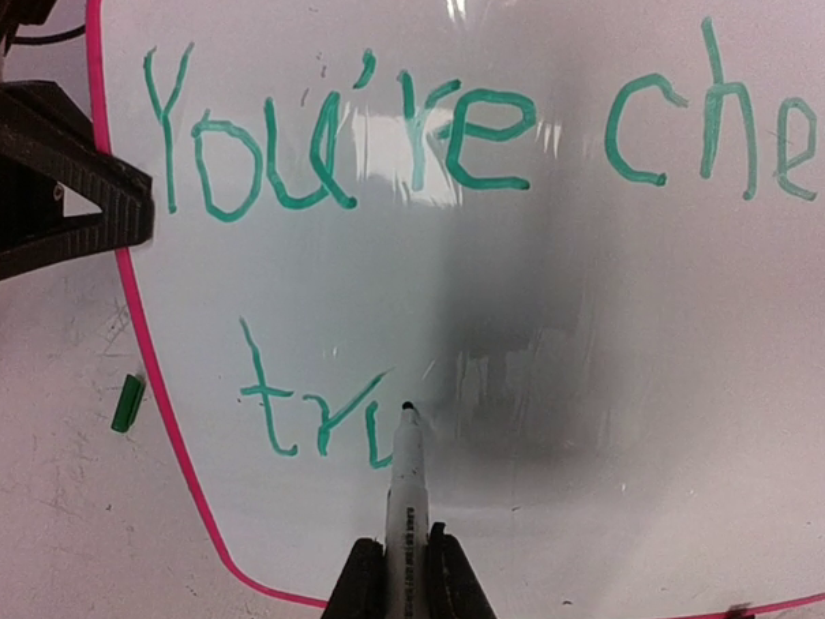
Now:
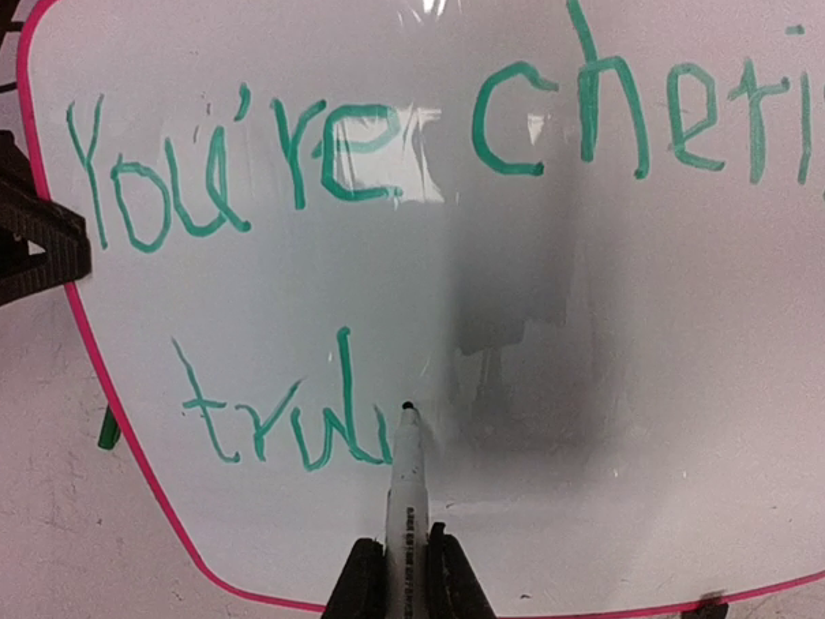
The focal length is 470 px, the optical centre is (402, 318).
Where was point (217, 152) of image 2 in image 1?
[328, 119]
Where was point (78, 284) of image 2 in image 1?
[132, 250]
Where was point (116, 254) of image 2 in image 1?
[186, 220]
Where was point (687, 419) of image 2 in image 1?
[753, 432]
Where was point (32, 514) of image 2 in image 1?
[33, 494]
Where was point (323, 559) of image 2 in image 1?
hidden
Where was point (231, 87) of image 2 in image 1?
[353, 52]
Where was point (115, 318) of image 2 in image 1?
[173, 291]
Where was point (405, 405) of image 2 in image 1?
moved
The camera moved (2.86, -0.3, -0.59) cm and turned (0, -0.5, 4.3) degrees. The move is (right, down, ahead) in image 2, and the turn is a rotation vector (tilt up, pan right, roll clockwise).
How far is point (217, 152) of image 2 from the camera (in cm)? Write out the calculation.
In image 1: (328, 119)
Lens distortion: too large to triangulate
Depth ≈ 11.4 cm
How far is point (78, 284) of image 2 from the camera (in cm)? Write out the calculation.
In image 1: (132, 250)
Lens distortion: too large to triangulate
Depth ≈ 14.1 cm
